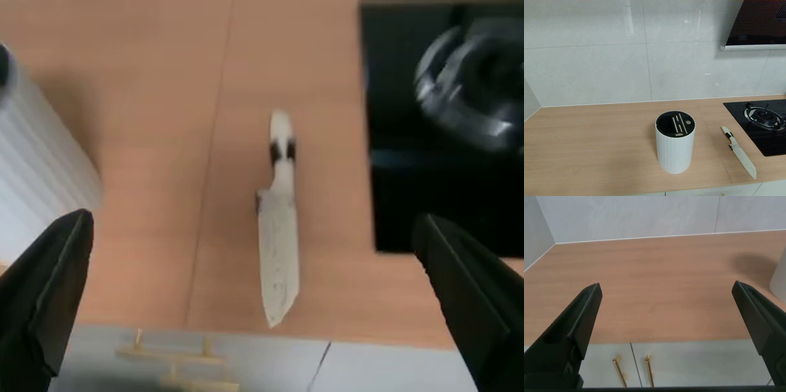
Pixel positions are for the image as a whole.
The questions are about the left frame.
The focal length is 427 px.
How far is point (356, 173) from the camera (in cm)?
49.2
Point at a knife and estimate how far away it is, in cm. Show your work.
Pixel: (276, 241)
Edge pixels: (258, 219), (296, 218)
Size in pixels = √((296 − 258)² + (219 − 218)²) = 38 px
Actual size ≈ 4.1 cm
Distance = focal length × actual size ÷ size in pixels = 427 × 4.1 ÷ 38 = 46.1 cm
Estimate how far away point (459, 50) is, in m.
0.549
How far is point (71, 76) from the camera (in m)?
0.616
